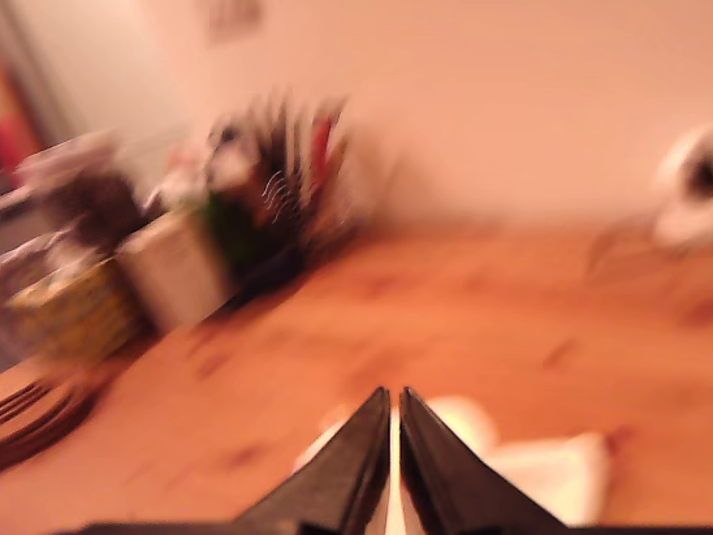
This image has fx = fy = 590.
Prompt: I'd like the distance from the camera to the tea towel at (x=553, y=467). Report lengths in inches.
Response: 16.8

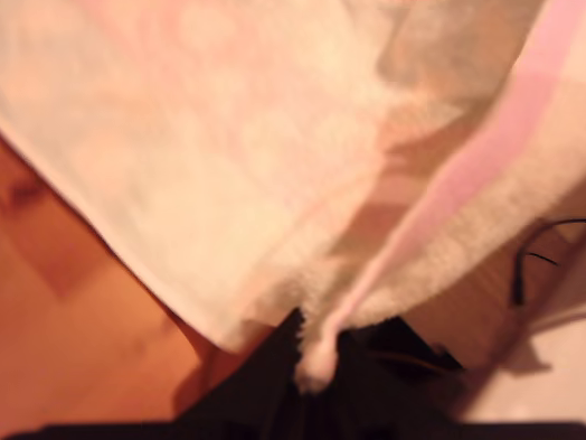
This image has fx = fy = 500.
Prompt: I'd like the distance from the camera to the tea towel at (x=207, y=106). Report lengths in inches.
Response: 11.4

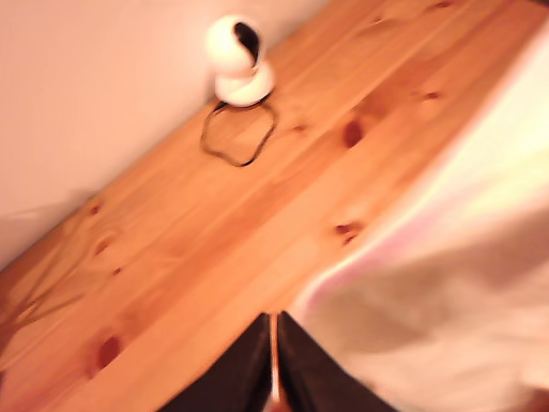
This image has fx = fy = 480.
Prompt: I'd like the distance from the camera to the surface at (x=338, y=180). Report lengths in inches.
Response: 24.0

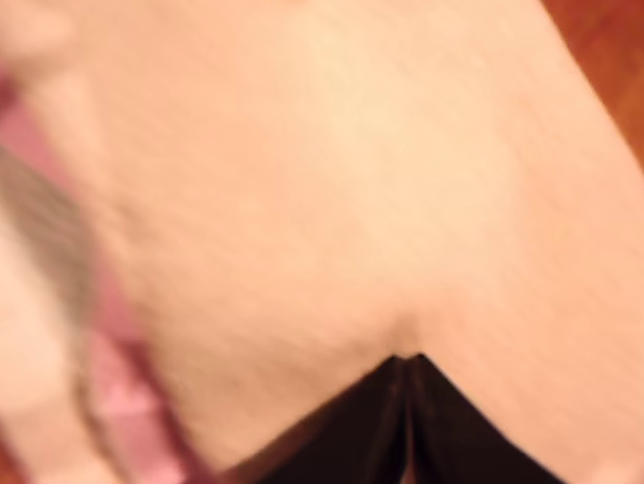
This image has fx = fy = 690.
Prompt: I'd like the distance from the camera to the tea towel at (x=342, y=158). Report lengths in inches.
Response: 5.2

